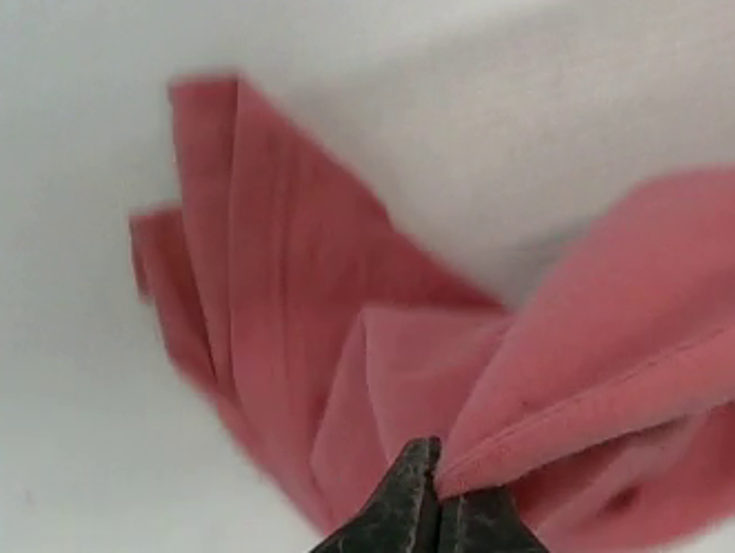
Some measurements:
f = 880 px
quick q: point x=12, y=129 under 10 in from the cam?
Nope
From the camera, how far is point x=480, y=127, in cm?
Estimated at 33.7 cm.
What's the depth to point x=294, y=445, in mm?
It's about 338 mm away.
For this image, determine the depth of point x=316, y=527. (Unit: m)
0.352 m from the camera.
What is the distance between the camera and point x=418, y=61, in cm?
Close to 33.6 cm.
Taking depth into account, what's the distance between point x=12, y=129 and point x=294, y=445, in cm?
They're about 15.9 cm apart.
